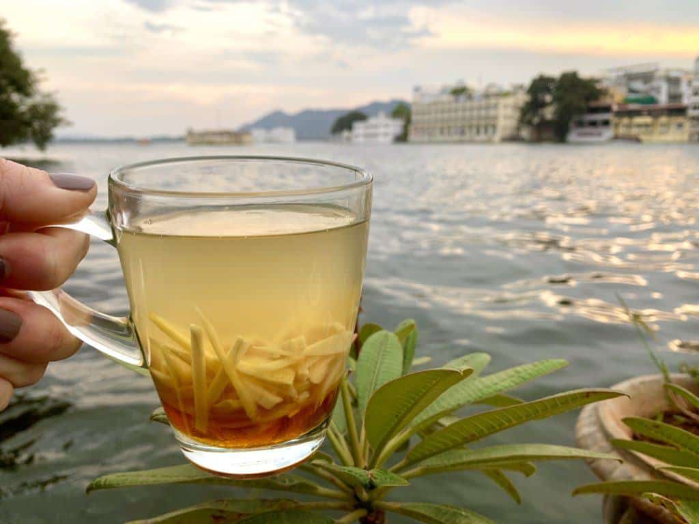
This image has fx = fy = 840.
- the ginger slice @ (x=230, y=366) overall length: 1.6 inches
